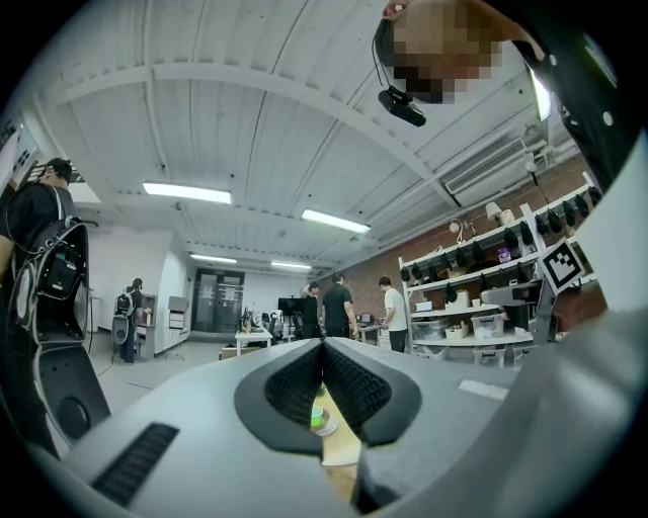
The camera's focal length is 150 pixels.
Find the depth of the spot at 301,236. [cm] It's about 376.3 centimetres away.
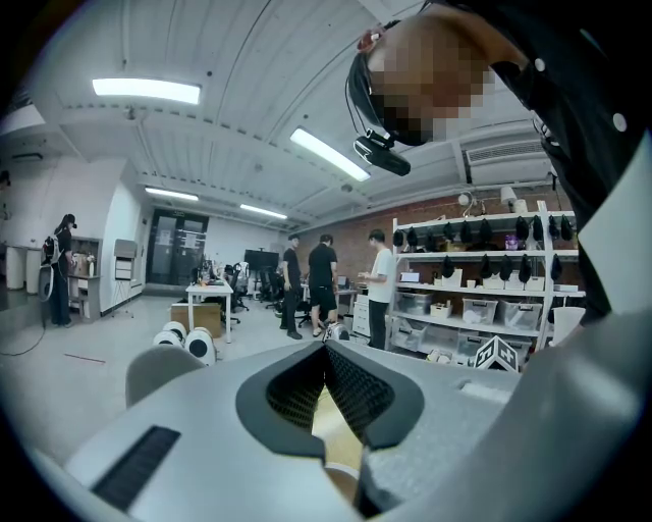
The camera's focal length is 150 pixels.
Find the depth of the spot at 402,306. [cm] It's about 209.1 centimetres away.
